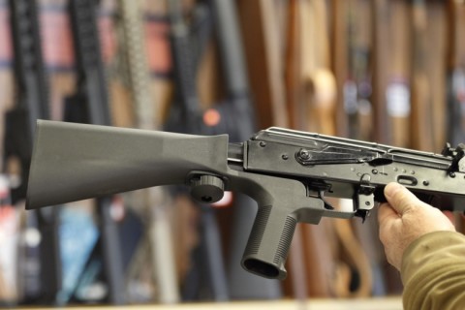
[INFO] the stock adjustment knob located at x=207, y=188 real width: 0.04 metres
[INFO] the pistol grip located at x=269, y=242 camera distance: 1.52 metres
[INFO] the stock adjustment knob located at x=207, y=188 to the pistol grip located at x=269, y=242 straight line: 0.11 metres
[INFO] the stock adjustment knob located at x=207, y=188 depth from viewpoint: 1.51 metres
